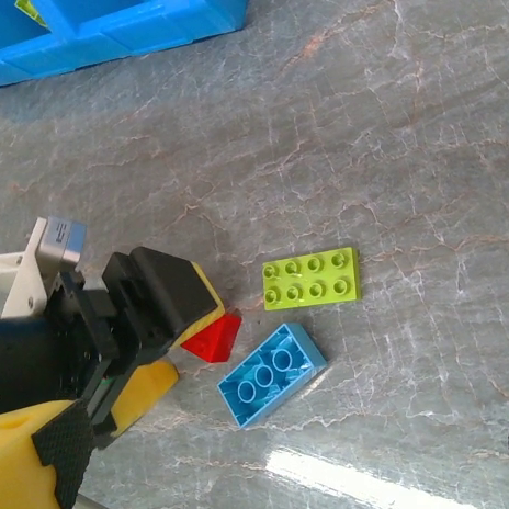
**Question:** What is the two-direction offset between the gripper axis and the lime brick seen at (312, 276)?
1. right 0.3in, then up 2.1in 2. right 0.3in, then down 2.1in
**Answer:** 2. right 0.3in, then down 2.1in

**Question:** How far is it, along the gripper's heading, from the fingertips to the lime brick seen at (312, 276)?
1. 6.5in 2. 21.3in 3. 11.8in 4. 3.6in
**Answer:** 1. 6.5in

